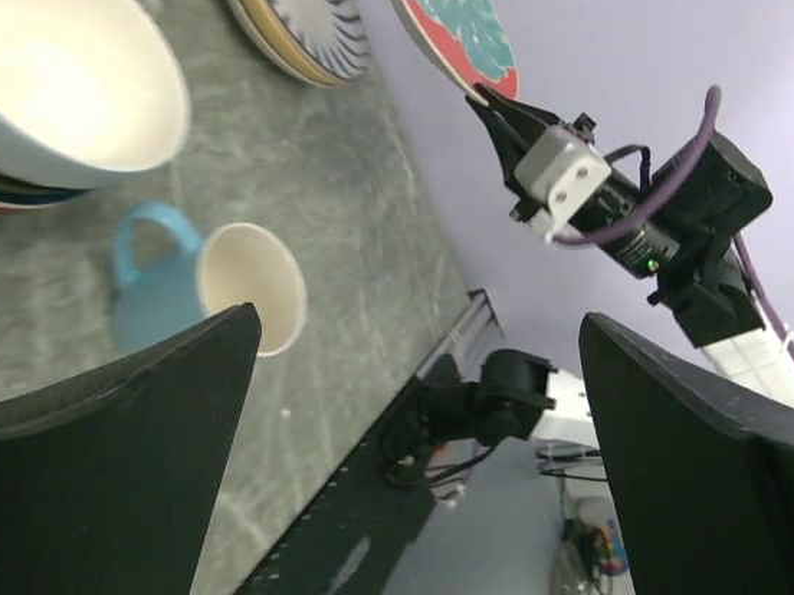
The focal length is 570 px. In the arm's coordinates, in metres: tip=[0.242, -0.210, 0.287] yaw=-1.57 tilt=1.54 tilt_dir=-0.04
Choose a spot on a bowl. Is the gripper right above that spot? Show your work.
Bowl: pixel (66, 63)
Spot straight below the gripper: left of the image
Gap right in the image ≈ -0.066 m (as if seen from straight overhead; perspective puts the point's pixel right of the landing spot)
Gap up in the image ≈ 0.154 m
Image right, in the arm's axes = (cos(yaw), sin(yaw)) = (cos(-1.57), sin(-1.57)) = (0.001, -1.000)
Image up, in the arm's axes = (-sin(yaw), cos(yaw)) = (1.000, 0.001)
Move = gap right × image right + gap up × image up = -0.066 × (0.001, -1.000) + 0.154 × (1.000, 0.001) = (0.154, 0.066) m
New position = tip + move = (0.242, -0.210) + (0.154, 0.066) = (0.396, -0.144) m
Length of the move = √(0.154² + 0.066²) = 0.168 m
Lined up (within 0.02 m)? 0.168 ≥ 0.02, so no
